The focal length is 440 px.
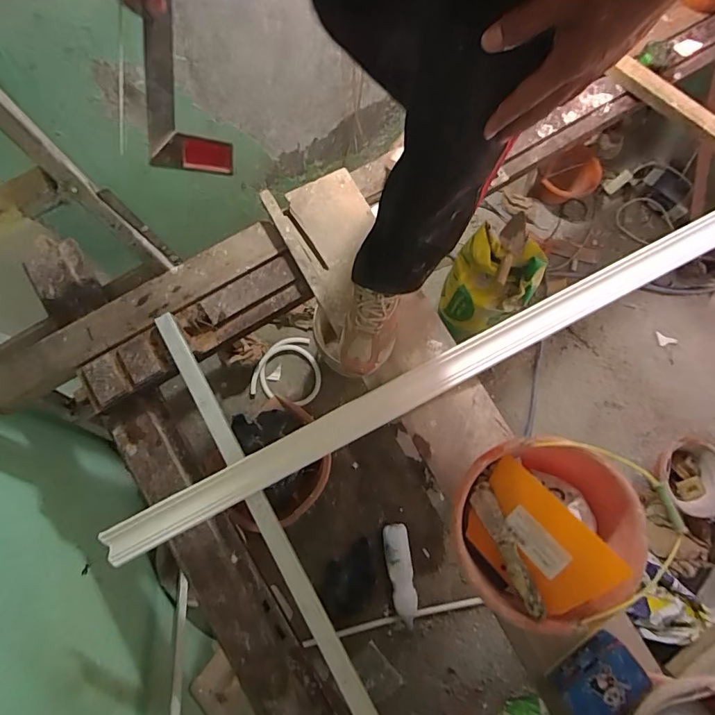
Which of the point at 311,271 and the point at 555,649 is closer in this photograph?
the point at 555,649

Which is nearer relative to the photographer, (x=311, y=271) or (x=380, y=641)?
(x=311, y=271)

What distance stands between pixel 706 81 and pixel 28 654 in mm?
2414

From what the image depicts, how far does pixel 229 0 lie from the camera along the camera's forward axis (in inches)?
36.48

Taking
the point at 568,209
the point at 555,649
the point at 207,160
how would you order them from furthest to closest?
1. the point at 568,209
2. the point at 555,649
3. the point at 207,160

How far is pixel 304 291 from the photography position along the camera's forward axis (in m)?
1.003

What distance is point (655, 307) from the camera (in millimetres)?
1765

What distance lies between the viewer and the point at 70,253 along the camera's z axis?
3.512ft

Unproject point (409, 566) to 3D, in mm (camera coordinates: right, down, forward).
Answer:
(179, 721, 1510)

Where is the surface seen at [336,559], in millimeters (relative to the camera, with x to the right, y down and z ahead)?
(-77, 732, 1582)

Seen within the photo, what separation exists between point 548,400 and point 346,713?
1.246 meters

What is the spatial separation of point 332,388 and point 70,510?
2.881 ft

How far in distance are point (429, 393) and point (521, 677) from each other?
4.033 ft

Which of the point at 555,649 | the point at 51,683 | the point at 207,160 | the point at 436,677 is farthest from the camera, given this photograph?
the point at 436,677

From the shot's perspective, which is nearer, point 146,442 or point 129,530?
point 129,530

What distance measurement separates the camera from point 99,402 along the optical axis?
91.9cm

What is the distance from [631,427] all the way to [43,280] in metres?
1.915

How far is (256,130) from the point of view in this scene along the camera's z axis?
4.192 ft

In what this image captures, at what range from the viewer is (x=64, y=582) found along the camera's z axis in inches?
40.67

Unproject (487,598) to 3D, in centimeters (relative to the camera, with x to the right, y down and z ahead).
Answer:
(19.1, 35.4, 64.3)

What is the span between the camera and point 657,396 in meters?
1.675

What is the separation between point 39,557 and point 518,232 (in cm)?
160.0

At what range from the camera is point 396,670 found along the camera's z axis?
1506 millimetres
